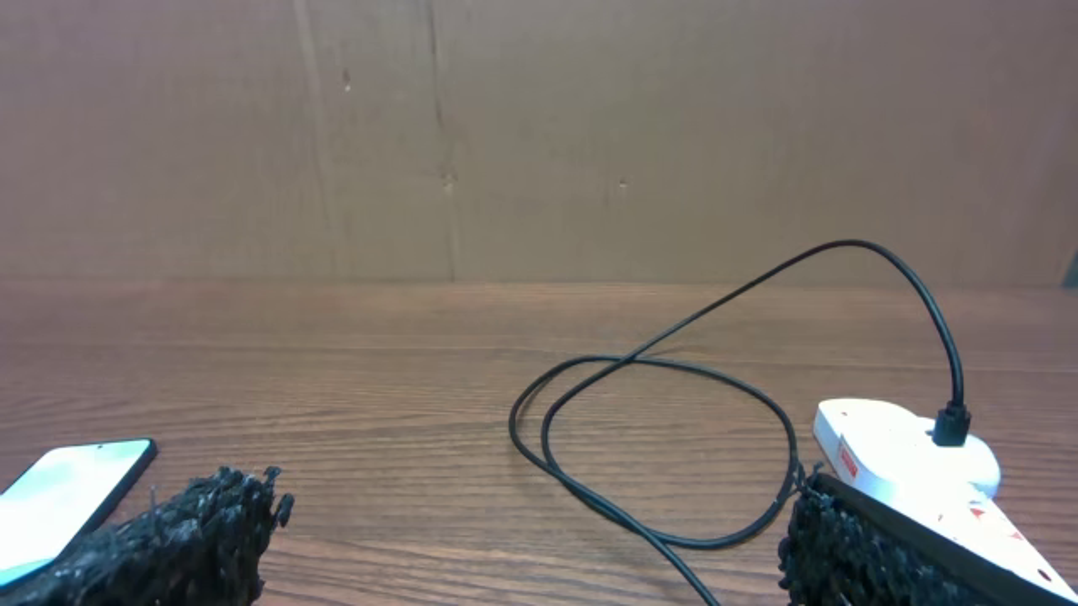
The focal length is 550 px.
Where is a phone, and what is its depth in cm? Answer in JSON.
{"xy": [64, 494], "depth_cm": 33.3}
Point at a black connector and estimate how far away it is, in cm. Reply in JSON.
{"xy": [952, 419], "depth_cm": 29.8}
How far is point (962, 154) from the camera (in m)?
0.52
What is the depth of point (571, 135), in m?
0.55
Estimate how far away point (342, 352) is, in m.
0.50
